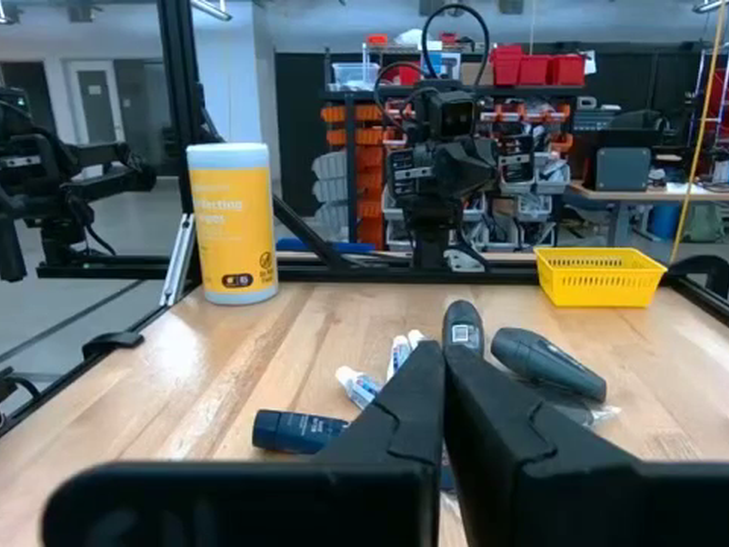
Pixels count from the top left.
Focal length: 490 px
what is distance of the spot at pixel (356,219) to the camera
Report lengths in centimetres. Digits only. 218.6
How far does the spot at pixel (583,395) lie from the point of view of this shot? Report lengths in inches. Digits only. 17.1
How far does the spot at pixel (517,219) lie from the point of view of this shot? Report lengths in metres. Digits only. 2.163
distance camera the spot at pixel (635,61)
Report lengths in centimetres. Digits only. 378.4
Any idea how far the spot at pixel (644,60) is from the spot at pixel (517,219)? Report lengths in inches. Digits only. 104.7
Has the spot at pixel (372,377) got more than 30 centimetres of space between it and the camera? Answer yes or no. yes
